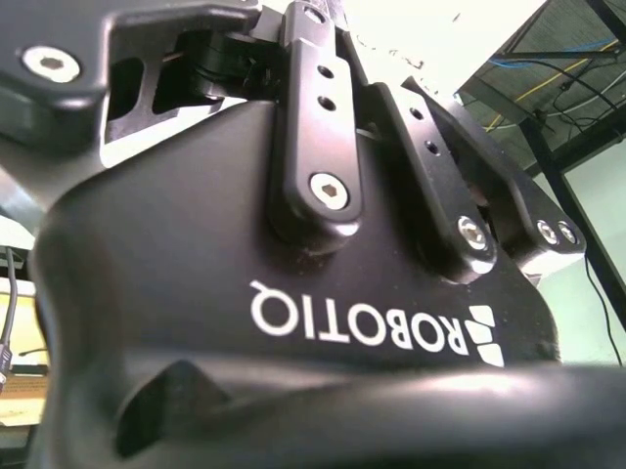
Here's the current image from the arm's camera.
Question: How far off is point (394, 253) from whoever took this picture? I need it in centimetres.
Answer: roughly 8 cm

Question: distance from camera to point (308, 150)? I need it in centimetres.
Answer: roughly 8 cm

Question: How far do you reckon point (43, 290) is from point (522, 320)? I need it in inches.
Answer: roughly 4 in

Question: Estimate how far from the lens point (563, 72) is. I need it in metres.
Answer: roughly 1.14 m

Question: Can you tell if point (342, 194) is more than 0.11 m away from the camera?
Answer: no

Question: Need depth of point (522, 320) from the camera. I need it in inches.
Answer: roughly 4 in

